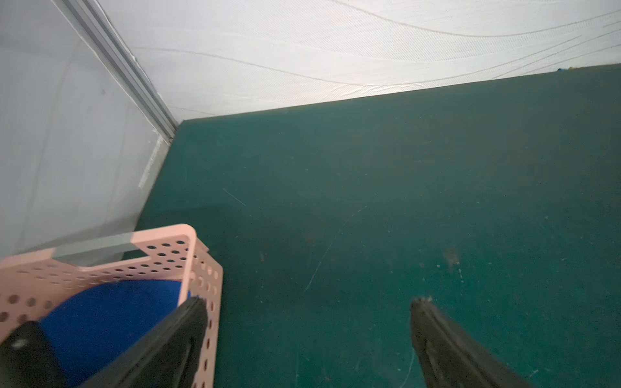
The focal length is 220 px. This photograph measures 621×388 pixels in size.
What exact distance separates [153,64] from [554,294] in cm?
57.9

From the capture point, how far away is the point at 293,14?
0.321m

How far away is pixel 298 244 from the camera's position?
266 mm

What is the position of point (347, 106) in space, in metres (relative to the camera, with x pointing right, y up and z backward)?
(0.074, 0.138, -0.399)

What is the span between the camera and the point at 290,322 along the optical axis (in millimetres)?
221

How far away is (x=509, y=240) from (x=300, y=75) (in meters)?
0.371

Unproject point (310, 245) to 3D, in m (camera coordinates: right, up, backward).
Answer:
(0.005, -0.066, -0.263)

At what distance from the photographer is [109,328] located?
0.725 feet

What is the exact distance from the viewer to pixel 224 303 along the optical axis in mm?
238

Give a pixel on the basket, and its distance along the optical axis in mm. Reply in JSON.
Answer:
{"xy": [160, 249], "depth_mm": 214}

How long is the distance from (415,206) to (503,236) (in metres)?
0.092

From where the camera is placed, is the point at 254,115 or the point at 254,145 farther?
the point at 254,115

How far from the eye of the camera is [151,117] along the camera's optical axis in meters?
0.422

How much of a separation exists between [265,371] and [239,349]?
1.27 inches

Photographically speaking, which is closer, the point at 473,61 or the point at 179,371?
the point at 179,371

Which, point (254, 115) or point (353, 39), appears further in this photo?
point (254, 115)

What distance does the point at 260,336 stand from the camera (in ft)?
0.710

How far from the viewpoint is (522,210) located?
25.4cm

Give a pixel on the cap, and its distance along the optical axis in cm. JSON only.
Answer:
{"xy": [111, 318], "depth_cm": 22.7}
